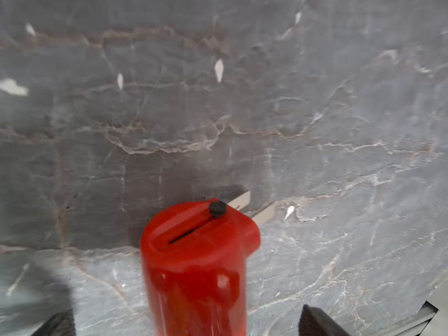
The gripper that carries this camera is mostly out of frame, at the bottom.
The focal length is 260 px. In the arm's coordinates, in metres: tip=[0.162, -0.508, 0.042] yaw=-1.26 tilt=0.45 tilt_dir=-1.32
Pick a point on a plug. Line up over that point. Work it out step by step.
Plug: pixel (241, 199)
Spot straight below the gripper: (188, 327)
Offset right in the image: about 0.035 m
Offset up in the image: about 0.031 m
Image right, in the arm's axes = (cos(yaw), sin(yaw)) = (cos(-1.26), sin(-1.26)) = (0.306, -0.952)
Image up, in the arm's axes = (-sin(yaw), cos(yaw)) = (0.952, 0.306)
Move = offset right * image right + offset up * image up = 0.035 * (0.306, -0.952) + 0.031 * (0.952, 0.306) = (0.040, -0.024) m
Target = tip + move = (0.162, -0.508) + (0.040, -0.024) = (0.202, -0.532) m
Distance to move = sqrt(0.040^2 + (-0.024)^2) = 0.047 m
Lined up before moving (within 0.02 m)? 0.047 >= 0.02, so no
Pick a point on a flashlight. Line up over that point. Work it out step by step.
Flashlight: pixel (195, 288)
Spot straight below the gripper: (188, 327)
Offset right in the image: about -0.002 m
Offset up in the image: about 0.028 m
Image right, in the arm's axes = (cos(yaw), sin(yaw)) = (cos(-1.26), sin(-1.26)) = (0.306, -0.952)
Image up, in the arm's axes = (-sin(yaw), cos(yaw)) = (0.952, 0.306)
Move = offset right * image right + offset up * image up = -0.002 * (0.306, -0.952) + 0.028 * (0.952, 0.306) = (0.026, 0.010) m
Target = tip + move = (0.162, -0.508) + (0.026, 0.010) = (0.188, -0.498) m
Distance to move = sqrt(0.026^2 + 0.010^2) = 0.028 m
Lined up before moving (within 0.02 m)? 0.028 >= 0.02, so no
